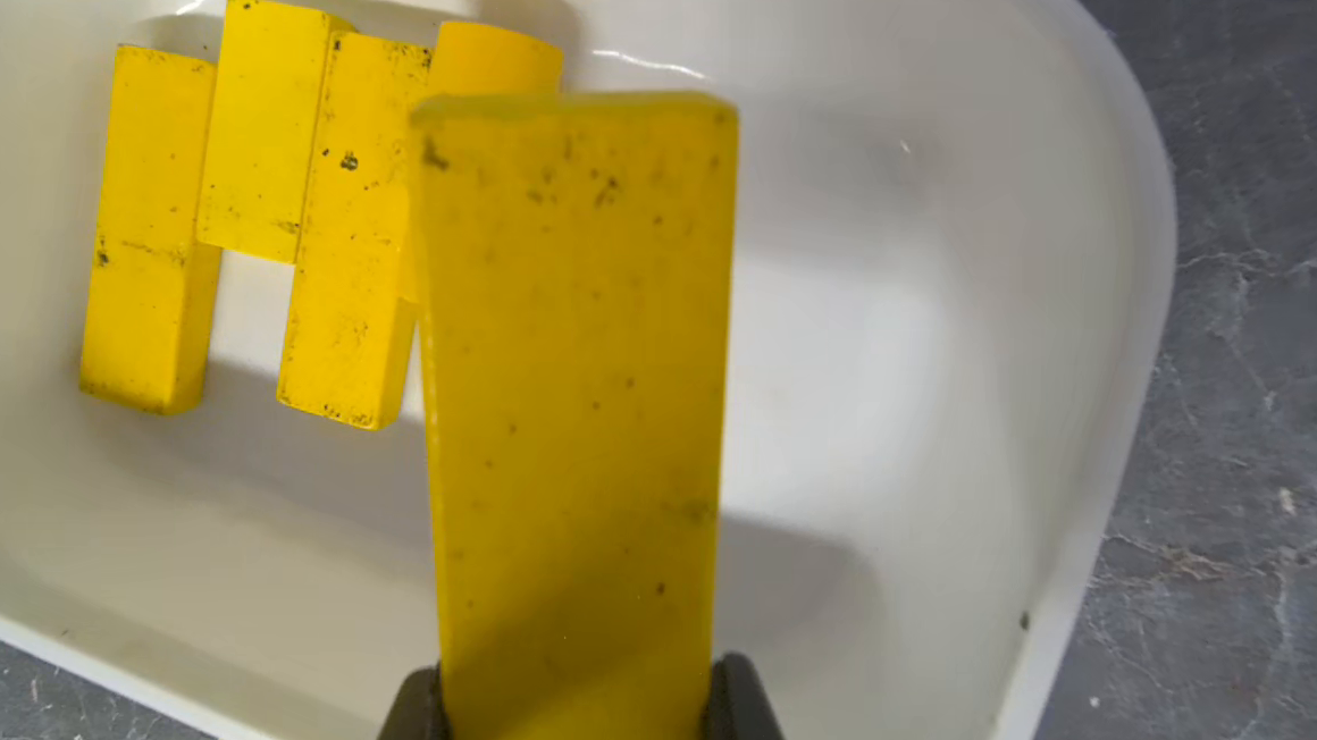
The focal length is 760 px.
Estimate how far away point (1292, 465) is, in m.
0.17
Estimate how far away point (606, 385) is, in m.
0.07
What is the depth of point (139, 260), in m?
0.20
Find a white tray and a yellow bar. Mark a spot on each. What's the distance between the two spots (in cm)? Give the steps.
White tray: pixel (199, 554), depth ≈ 19.6 cm
Yellow bar: pixel (569, 199), depth ≈ 7.2 cm
Offset across the image ≈ 11.6 cm
Depth offset = 19.6 − 7.2 = 12.4 cm
Total distance = √(offset across the image² + depth offset²) = √(11.6² + 12.4²) = 17.0 cm
